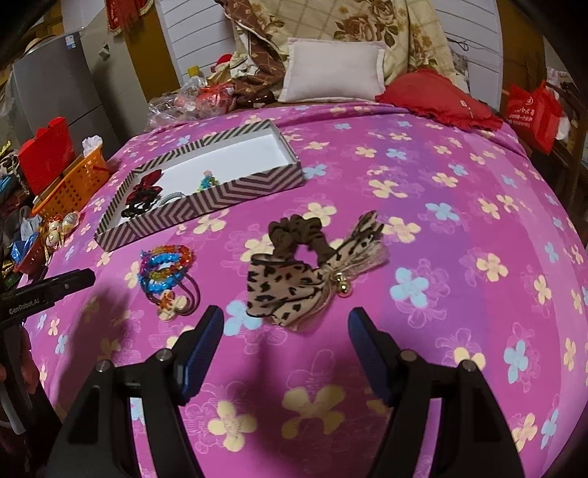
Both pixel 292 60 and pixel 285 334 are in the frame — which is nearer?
pixel 285 334

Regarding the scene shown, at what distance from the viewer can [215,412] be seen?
132 mm

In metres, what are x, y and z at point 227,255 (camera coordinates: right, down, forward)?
(-0.059, 0.004, 0.232)

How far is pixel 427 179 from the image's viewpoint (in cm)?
26.0

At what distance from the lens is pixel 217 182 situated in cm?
31.9

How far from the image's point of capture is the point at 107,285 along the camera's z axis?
239 millimetres

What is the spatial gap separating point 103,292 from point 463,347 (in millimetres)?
407

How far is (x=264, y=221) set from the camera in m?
0.256

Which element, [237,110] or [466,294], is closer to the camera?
[466,294]

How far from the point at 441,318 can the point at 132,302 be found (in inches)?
12.26

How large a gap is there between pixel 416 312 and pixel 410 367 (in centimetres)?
11.1

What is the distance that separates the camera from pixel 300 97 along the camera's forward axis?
71.1cm

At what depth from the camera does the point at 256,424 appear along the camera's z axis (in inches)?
4.88

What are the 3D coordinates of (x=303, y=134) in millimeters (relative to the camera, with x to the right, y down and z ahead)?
(39, -235, 408)

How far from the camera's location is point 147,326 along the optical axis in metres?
0.190

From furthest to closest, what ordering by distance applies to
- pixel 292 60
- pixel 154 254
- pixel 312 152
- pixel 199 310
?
pixel 292 60, pixel 312 152, pixel 154 254, pixel 199 310

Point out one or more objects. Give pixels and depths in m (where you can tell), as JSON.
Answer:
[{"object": "red cushion", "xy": [437, 96], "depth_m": 0.404}, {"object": "striped tray", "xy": [235, 188], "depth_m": 0.265}, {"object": "brown leopard-bow scrunchie", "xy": [312, 257]}, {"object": "red bag", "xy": [533, 110]}, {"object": "white pillow", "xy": [334, 72], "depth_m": 0.630}, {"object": "orange basket", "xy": [74, 184]}]

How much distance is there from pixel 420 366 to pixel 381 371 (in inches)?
0.62
